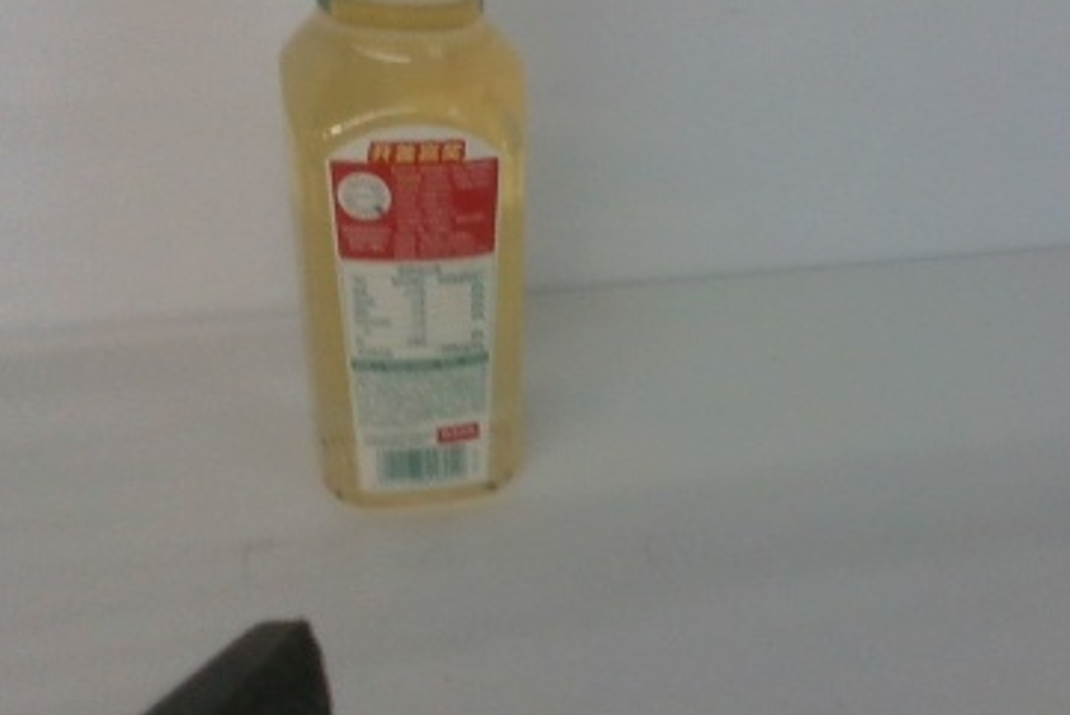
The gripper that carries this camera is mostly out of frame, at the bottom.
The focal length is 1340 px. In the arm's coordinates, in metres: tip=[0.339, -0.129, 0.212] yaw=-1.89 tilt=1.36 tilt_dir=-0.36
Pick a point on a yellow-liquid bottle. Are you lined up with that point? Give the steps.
Yellow-liquid bottle: pixel (413, 244)
Where the gripper would land if it went straight down: below the picture
Offset right in the picture ≈ -0.068 m
Offset up in the picture ≈ 0.229 m
Picture right, in the arm's axes = (cos(yaw), sin(yaw)) = (cos(-1.89), sin(-1.89)) = (-0.314, -0.949)
Picture up, in the arm's axes = (-sin(yaw), cos(yaw)) = (0.949, -0.314)
Move = offset right × picture right + offset up × picture up = -0.068 × (-0.314, -0.949) + 0.229 × (0.949, -0.314) = (0.239, -0.007) m
New position = tip + move = (0.339, -0.129) + (0.239, -0.007) = (0.578, -0.136) m
Length of the move = √(0.239² + (-0.007)²) = 0.239 m
Lined up (within 0.02 m)? 0.239 ≥ 0.02, so no
